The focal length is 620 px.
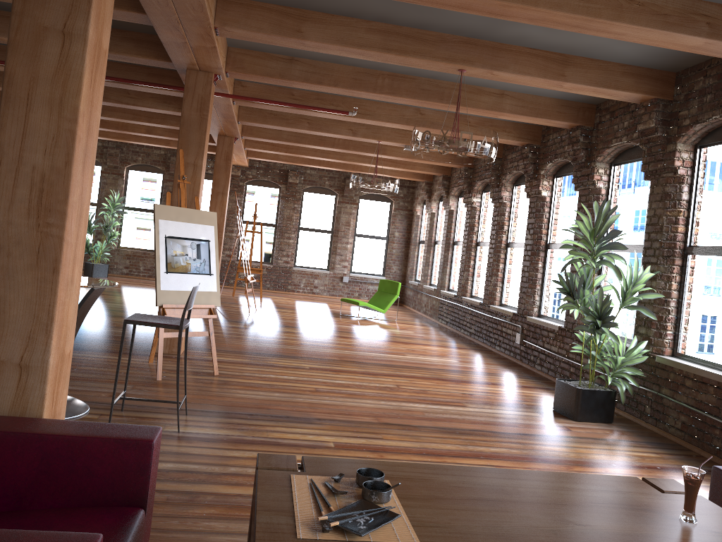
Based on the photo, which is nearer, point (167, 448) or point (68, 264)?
point (68, 264)

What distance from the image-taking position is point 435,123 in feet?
18.1

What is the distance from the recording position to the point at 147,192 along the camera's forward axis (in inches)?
620

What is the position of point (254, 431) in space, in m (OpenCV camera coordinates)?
(-0.75, 1.34, 4.41)

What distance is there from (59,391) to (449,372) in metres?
5.60

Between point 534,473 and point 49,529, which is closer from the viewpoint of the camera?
point 49,529

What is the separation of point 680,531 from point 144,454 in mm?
1864

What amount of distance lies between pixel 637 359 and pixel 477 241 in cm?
591

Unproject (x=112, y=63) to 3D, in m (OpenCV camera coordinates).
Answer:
(-3.19, -2.30, 8.03)

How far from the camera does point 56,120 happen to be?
2.41m

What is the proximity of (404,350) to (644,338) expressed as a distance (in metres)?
3.58

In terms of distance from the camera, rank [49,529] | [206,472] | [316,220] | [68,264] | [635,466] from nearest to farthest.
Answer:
[49,529] < [68,264] < [206,472] < [635,466] < [316,220]

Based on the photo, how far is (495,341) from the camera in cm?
984

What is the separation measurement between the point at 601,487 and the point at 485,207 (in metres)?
9.37

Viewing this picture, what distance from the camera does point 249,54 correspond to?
22.4 ft

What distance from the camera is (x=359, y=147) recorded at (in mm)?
11477

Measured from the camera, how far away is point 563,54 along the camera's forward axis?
583cm

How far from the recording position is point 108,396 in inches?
191

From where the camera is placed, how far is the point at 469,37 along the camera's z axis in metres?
5.68

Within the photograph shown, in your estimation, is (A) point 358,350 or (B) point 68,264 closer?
(B) point 68,264

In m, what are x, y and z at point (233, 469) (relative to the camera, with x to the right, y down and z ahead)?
(-0.74, 1.33, 3.65)

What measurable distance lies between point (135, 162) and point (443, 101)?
417 inches

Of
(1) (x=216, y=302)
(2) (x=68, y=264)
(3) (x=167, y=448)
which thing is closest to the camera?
(2) (x=68, y=264)
